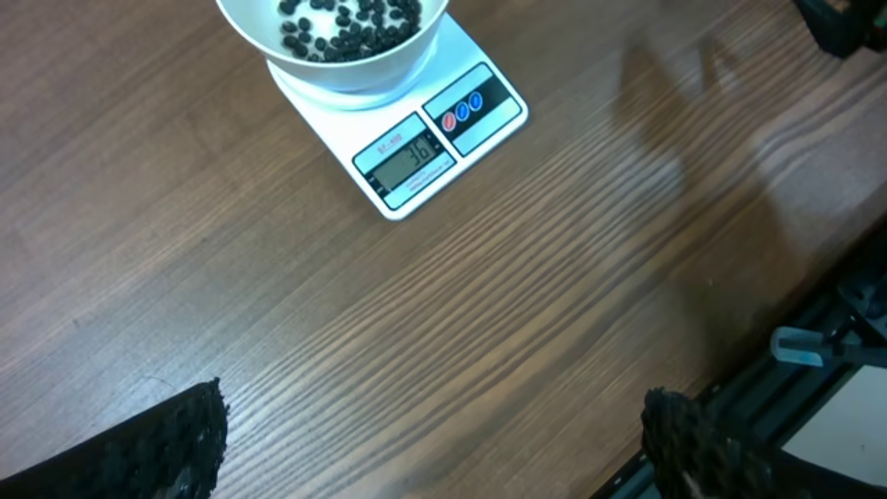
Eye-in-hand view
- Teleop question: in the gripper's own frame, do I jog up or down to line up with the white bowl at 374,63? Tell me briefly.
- Go up.
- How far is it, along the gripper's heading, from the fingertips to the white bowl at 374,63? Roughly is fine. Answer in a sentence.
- The fingertips would come level with the white bowl at 374,63 after a forward move of 9 inches.
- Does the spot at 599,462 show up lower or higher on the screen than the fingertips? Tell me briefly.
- The spot at 599,462 is lower in the picture.
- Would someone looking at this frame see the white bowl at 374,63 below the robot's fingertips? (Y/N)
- N.
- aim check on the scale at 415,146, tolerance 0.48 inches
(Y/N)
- N
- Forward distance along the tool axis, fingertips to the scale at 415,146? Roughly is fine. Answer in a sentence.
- In the pointing direction, the distance still to close between the jaws and the scale at 415,146 is 12 inches.
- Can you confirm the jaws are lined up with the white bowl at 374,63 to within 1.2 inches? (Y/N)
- N
